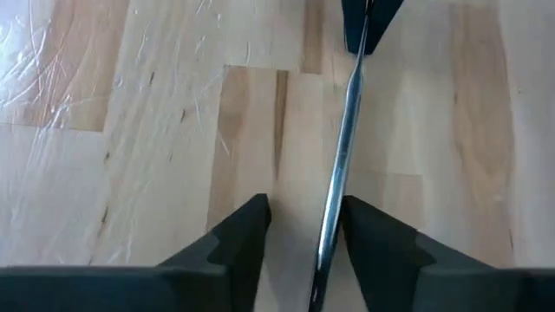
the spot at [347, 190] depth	9.9 cm
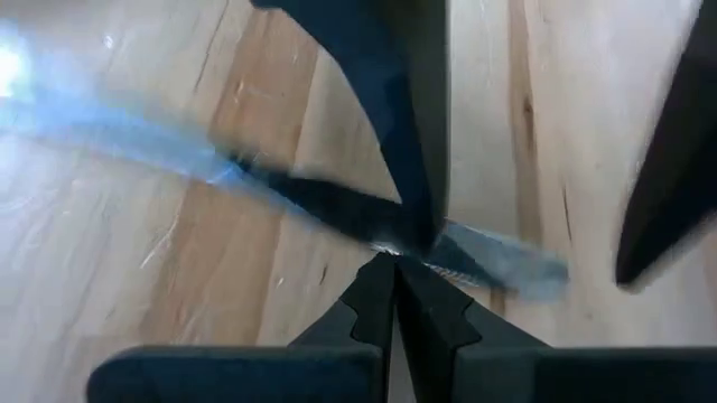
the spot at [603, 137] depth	13.5 cm
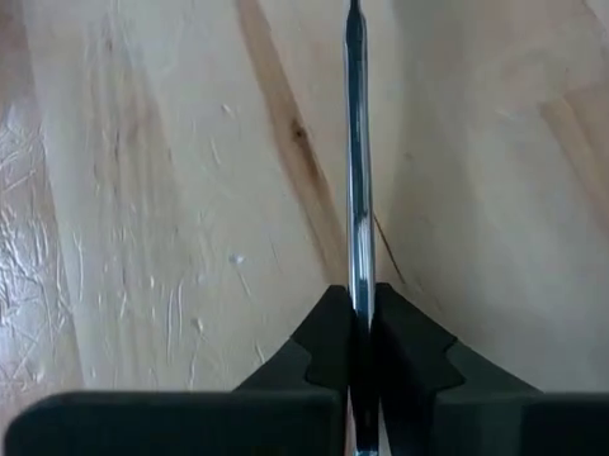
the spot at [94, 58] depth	12.9 cm
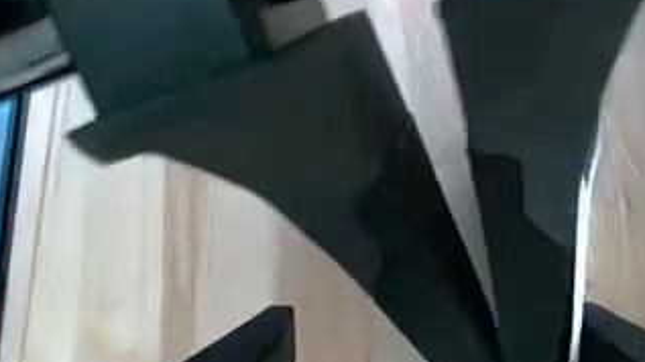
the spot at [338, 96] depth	7.9 cm
